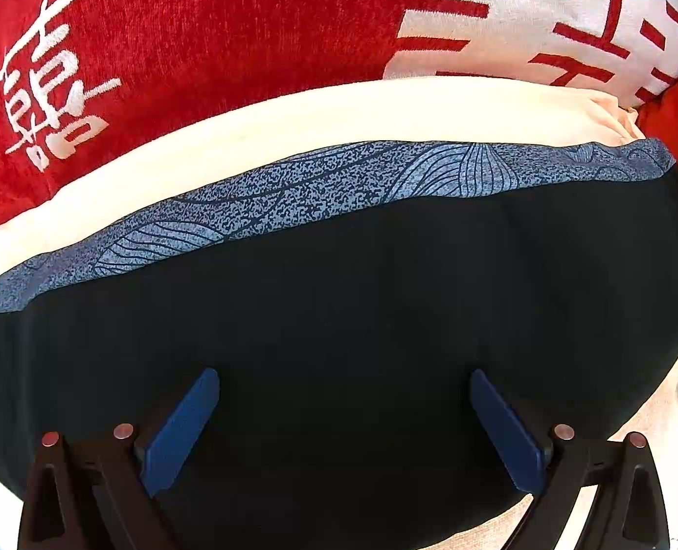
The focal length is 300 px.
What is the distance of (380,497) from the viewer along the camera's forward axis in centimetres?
10.4

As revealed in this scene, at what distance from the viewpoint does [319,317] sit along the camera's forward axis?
13.6 centimetres

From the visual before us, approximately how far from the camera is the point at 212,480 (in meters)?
0.109

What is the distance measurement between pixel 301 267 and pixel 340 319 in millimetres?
32

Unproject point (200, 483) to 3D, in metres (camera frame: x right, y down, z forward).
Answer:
(-0.067, 0.100, 0.108)

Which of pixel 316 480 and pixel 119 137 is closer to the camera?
pixel 316 480

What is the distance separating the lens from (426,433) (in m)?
0.113

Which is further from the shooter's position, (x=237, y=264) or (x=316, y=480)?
(x=237, y=264)

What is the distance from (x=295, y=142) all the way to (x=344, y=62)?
0.069 metres

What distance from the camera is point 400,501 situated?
10.2cm

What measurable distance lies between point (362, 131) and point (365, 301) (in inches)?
3.90

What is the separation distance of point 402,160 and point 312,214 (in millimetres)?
58

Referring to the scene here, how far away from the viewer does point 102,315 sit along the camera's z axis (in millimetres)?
142

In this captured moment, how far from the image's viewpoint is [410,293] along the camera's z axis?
0.136 metres

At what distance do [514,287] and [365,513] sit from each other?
0.422ft

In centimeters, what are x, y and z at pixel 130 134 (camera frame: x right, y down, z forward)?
(-15.1, -10.2, 16.2)

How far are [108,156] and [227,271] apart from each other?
156mm

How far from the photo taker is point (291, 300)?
0.458 feet

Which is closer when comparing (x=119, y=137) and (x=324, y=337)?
(x=324, y=337)

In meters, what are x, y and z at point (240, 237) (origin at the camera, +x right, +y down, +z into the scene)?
(-0.052, -0.020, 0.152)

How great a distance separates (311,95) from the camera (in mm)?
167
